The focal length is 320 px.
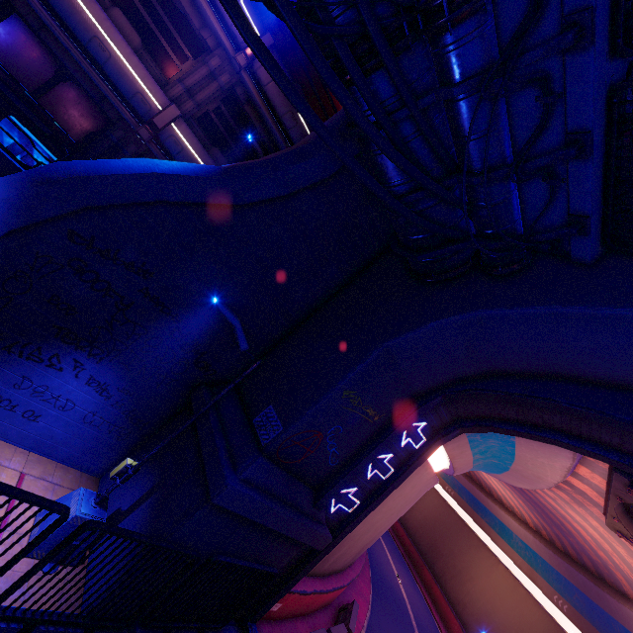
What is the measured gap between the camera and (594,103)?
4434mm

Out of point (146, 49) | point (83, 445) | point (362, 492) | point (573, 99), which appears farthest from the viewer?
point (146, 49)

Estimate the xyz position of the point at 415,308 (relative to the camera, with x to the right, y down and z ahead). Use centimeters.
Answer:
(245, -21, 782)

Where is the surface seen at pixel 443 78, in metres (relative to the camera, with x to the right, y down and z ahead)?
(1.99, -3.73, 4.96)

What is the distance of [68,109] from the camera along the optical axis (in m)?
11.5

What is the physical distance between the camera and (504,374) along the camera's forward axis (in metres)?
8.20

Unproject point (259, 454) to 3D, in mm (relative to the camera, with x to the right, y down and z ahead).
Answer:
(-1294, 3140, 7203)

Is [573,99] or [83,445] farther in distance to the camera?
[83,445]

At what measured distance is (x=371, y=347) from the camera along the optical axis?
769cm

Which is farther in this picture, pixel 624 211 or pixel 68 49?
pixel 68 49

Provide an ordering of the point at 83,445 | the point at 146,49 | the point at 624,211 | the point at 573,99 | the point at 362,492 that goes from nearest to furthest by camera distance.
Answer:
the point at 573,99 → the point at 624,211 → the point at 83,445 → the point at 362,492 → the point at 146,49

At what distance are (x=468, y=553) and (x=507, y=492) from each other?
35.8 ft

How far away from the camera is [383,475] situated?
9867mm

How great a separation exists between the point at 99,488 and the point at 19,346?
4.47 meters

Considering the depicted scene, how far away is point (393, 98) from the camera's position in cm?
541

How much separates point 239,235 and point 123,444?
21.9 ft

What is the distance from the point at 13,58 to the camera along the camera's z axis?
10.5m

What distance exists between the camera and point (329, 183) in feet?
27.9

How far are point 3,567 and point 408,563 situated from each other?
4100 centimetres

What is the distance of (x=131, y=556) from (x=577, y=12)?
1161 centimetres

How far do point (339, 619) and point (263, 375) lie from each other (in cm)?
1262

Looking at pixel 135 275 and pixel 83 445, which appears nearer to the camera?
pixel 135 275

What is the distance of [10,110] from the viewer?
1063 cm
